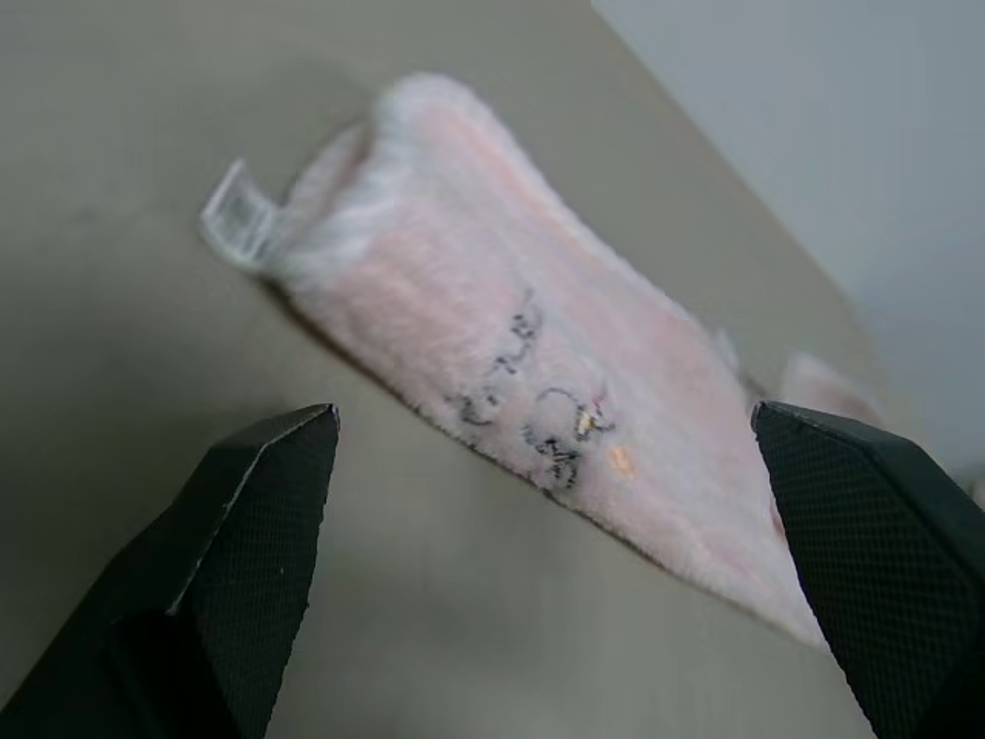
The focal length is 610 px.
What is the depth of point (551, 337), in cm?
15.3
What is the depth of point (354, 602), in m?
0.10
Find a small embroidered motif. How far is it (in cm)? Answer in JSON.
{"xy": [539, 417], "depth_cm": 14.6}
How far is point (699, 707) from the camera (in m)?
0.16
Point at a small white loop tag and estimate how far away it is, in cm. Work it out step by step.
Location: (239, 213)
Endpoints: (211, 195), (271, 234)
Apparent span = sqrt((271 - 211)**2 + (234 - 195)**2) = 72 px
Real span ~ 1.3 cm
Depth = focal length * real span / apparent span = 610 * 1.3 / 72 = 11.0 cm
